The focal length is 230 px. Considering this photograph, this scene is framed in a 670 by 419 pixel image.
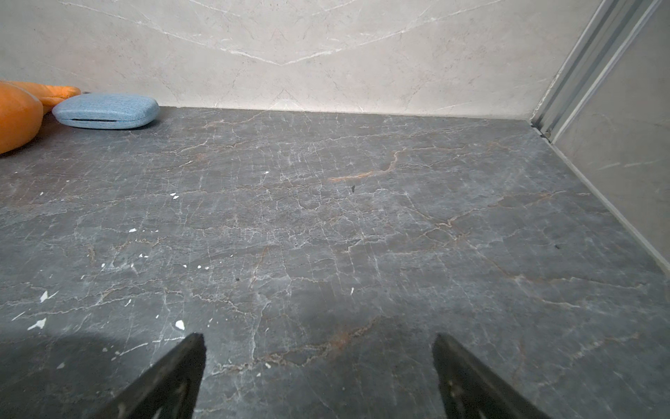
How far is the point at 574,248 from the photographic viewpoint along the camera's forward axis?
0.698 feet

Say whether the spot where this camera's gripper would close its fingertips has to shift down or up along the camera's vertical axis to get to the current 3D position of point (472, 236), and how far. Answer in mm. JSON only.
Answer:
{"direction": "up", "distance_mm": 26}

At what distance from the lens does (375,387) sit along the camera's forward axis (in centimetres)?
15.0

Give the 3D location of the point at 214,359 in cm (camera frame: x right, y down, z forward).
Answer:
(-7.5, 9.7, 16.3)

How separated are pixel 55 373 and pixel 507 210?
39.9 centimetres

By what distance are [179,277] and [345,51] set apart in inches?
14.72

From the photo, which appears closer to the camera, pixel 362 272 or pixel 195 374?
pixel 195 374

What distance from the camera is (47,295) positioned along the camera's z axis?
0.643 ft

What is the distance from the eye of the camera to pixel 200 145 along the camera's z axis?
0.341 m

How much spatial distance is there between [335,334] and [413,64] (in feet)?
1.270

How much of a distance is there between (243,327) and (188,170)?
0.213 metres

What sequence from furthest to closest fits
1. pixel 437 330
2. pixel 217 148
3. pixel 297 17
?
pixel 297 17 → pixel 217 148 → pixel 437 330

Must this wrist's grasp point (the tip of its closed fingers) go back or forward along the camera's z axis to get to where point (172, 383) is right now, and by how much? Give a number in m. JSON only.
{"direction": "back", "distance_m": 0.022}

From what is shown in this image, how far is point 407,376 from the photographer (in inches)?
6.03

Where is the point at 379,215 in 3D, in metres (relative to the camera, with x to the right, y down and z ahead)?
(0.059, 0.006, 0.245)

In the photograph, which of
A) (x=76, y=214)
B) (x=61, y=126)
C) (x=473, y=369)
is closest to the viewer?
(x=473, y=369)

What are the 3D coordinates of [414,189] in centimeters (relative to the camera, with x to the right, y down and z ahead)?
(10.5, -2.2, 26.9)

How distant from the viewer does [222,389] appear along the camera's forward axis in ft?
0.497

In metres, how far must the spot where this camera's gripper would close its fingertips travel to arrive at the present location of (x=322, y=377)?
0.079

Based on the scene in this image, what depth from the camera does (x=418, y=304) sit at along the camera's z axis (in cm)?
18.4

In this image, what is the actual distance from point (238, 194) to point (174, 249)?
82 mm

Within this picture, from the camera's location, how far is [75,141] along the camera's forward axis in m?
0.356

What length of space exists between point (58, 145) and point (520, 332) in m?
0.595

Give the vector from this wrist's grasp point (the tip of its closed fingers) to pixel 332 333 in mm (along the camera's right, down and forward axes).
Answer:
(6, 34, 76)

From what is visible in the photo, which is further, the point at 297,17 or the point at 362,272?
the point at 297,17

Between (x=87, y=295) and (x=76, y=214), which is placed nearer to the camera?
(x=87, y=295)

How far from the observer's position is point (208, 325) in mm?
177
